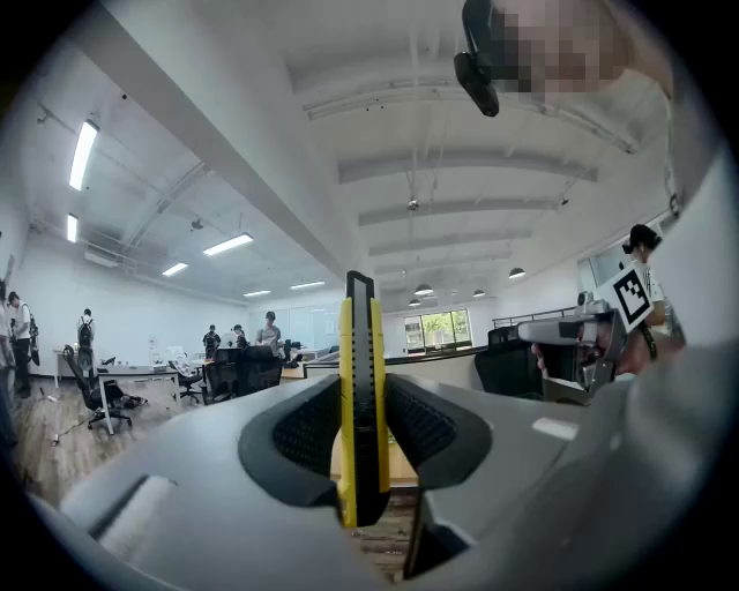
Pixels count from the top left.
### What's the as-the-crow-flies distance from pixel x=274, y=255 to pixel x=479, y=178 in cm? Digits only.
572

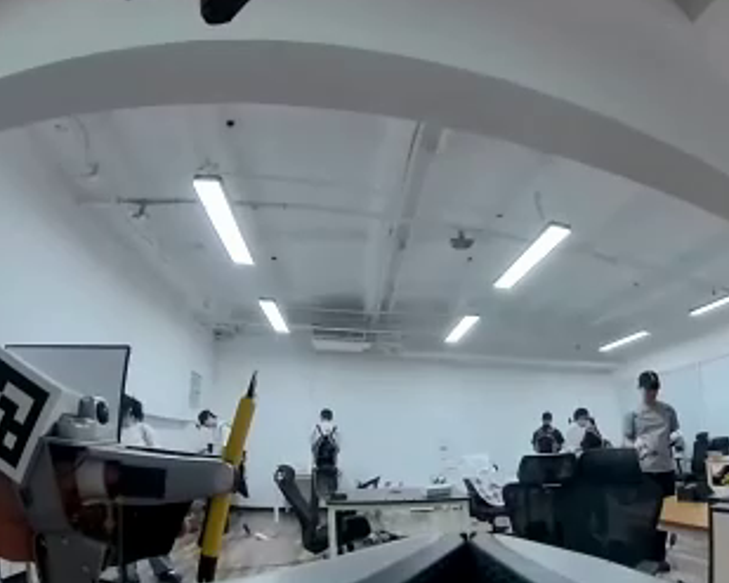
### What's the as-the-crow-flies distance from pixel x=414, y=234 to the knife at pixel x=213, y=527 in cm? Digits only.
431

